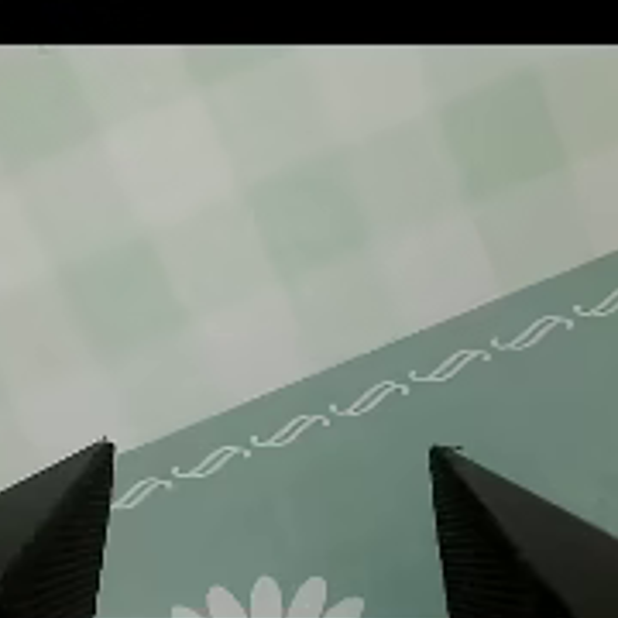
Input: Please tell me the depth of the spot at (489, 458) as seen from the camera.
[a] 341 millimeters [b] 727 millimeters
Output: a
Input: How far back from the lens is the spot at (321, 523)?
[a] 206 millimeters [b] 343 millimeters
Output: b
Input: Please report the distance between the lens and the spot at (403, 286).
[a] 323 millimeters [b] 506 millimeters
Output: a
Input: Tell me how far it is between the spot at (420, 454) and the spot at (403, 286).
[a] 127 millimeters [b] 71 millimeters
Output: b
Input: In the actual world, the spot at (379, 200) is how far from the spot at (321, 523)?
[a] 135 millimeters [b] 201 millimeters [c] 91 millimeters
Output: a
